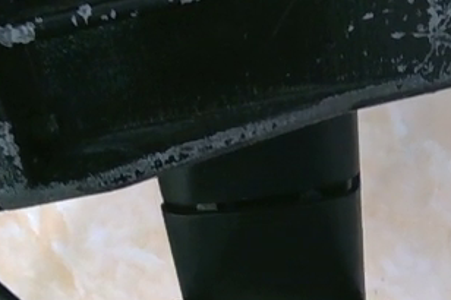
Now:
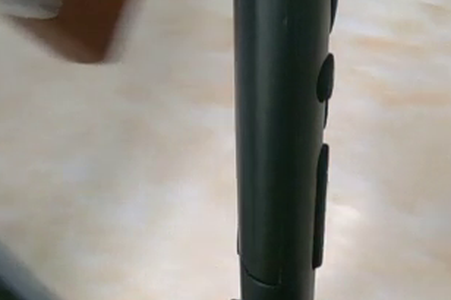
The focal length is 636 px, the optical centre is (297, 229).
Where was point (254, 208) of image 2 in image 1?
moved
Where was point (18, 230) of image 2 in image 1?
out of view
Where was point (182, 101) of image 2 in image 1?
out of view
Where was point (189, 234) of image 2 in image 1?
hidden
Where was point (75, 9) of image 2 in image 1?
out of view
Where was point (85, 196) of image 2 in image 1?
out of view
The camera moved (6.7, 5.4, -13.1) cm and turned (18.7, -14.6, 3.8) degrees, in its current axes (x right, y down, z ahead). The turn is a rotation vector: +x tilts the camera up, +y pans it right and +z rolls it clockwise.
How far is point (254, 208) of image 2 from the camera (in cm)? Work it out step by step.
Match in image 1: it moved, so can't triangulate
Estimated depth: about 10.3 cm
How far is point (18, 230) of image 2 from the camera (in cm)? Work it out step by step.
Match in image 1: out of view, so can't triangulate
Estimated depth: about 52.4 cm
